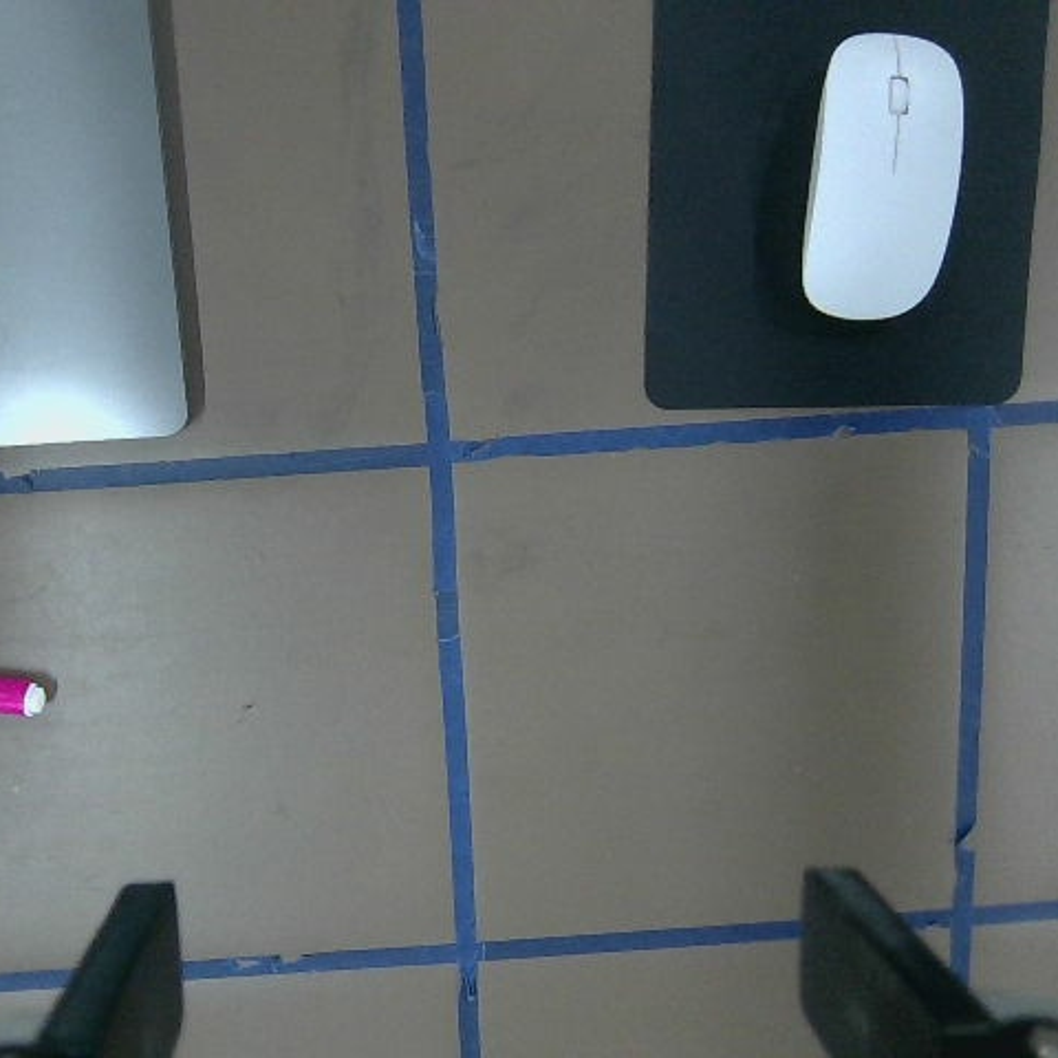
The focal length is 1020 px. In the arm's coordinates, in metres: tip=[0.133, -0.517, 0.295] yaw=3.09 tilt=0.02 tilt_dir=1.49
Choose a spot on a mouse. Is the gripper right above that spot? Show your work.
Mouse: at (884, 166)
Going straight down, the gripper lands at: (437, 584)
Error right in the image ≈ 0.180 m
Error up in the image ≈ 0.174 m
Image right, in the arm's axes = (cos(yaw), sin(yaw)) = (cos(3.09), sin(3.09)) = (-0.999, 0.052)
Image up, in the arm's axes = (-sin(yaw), cos(yaw)) = (-0.052, -0.999)
Move = error right × image right + error up × image up = 0.180 × (-0.999, 0.052) + 0.174 × (-0.052, -0.999) = (-0.189, -0.164) m
Goal = tip + move = (0.133, -0.517) + (-0.189, -0.164) = (-0.056, -0.681) m
Length of the move = √((-0.189)² + (-0.164)²) = 0.250 m
Lined up (within 0.02 m)? 0.250 ≥ 0.02, so no
